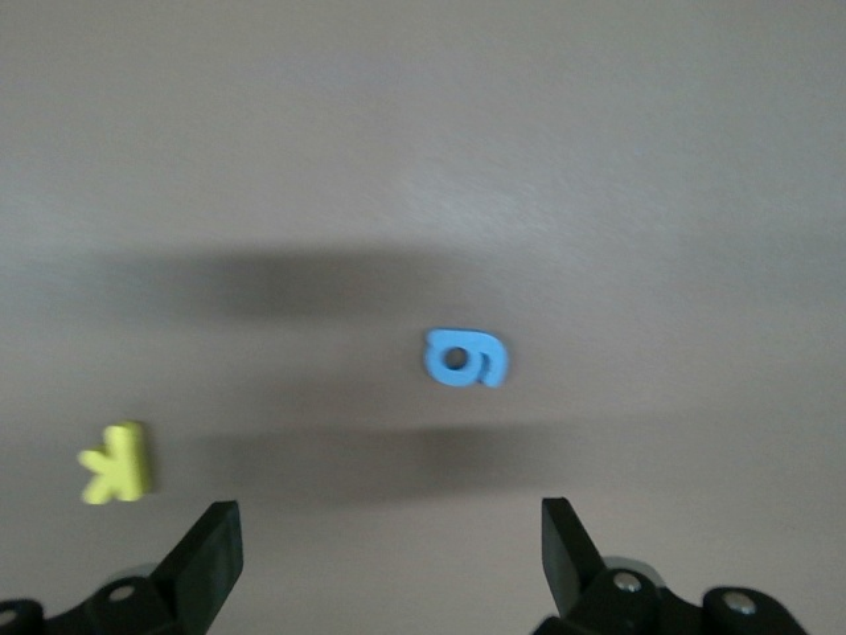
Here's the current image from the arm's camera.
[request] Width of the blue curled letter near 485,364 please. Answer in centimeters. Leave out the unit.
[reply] 2.5
